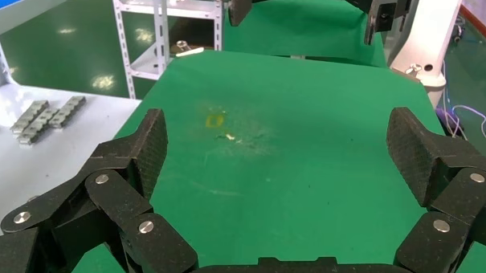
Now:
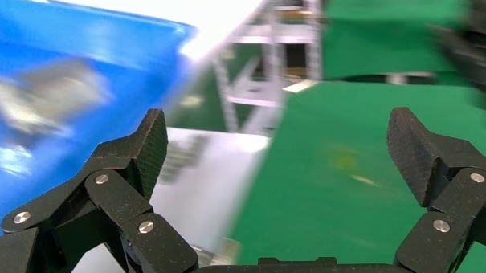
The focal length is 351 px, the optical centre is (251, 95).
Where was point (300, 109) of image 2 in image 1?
[183, 72]
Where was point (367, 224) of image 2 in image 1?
[225, 176]
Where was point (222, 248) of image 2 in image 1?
hidden
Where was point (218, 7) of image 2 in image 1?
out of view
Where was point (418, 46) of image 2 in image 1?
[315, 32]
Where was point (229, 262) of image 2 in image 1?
hidden
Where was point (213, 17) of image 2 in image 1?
out of view
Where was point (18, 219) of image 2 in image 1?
on the gripper
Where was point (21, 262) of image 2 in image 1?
on the gripper
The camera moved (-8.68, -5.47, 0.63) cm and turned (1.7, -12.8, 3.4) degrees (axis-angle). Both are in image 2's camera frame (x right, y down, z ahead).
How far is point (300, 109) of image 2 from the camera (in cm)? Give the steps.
Same point in image 1: (183, 72)
Lens distortion: small
With the camera's turn undone = (183, 72) rotated by (-1.7, 12.8, -3.4) degrees = (261, 84)
Disparity in x = 261 - 300 = -39 px
Pixels from centre = 261 - 251 = 10 px
Depth = (focal length × move right - pixels from centre × move ahead) / disparity = (351 × (-8.68) - 10 × 0.63) / (-39) = (-3046.68 - 6.3) / (-39) = -3052.98 / (-39) = 78.3 cm
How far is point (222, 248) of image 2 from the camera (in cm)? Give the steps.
Same point in image 1: hidden, so can't triangulate
Depth ≈ 50.3 cm
